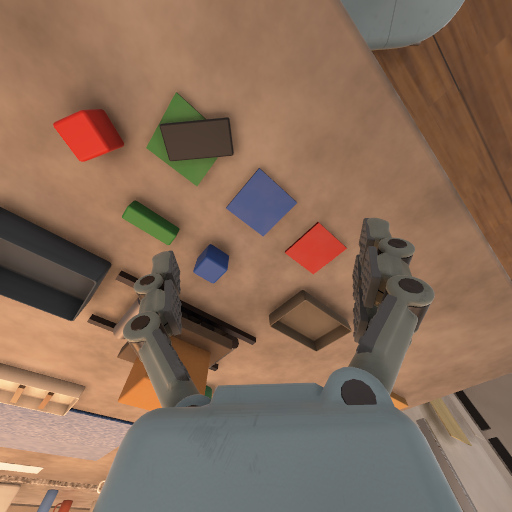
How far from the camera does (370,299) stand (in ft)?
0.308

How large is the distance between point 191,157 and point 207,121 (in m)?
0.056

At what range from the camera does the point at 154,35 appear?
267 millimetres

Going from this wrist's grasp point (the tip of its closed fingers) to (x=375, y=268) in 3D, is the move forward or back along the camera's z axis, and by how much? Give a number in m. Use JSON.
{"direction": "back", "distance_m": 0.055}

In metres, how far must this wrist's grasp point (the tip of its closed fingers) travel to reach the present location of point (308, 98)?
0.282

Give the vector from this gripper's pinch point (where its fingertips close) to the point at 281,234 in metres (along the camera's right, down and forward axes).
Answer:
(0.044, -0.042, 0.287)

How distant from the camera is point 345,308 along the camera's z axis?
56.3 cm

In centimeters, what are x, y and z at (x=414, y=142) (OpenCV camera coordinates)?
(24.8, -17.8, 34.4)

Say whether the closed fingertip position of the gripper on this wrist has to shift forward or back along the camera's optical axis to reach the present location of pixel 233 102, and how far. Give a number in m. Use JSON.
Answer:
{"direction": "forward", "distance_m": 0.162}

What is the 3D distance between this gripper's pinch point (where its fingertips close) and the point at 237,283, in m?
0.367

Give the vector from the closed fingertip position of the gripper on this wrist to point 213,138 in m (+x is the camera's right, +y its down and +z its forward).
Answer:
(-0.068, -0.171, 0.175)

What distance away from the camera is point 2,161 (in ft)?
1.125

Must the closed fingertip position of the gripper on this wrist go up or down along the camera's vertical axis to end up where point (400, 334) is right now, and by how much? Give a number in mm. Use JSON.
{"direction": "down", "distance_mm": 25}

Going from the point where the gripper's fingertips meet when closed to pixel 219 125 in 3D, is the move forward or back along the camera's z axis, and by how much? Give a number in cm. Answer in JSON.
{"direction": "forward", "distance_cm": 16.6}

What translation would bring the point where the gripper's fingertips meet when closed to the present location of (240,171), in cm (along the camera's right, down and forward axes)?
(-3.1, -13.9, 21.6)

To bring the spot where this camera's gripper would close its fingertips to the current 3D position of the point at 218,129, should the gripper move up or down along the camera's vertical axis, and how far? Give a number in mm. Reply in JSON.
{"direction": "up", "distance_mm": 181}

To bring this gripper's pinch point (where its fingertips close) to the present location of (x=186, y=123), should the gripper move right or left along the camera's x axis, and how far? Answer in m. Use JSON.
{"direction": "left", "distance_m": 0.104}

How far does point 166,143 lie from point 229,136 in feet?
0.306

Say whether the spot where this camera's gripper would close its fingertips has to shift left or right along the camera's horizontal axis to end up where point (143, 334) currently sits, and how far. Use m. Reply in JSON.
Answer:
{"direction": "left", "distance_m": 0.052}

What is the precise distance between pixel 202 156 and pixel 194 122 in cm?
4.5
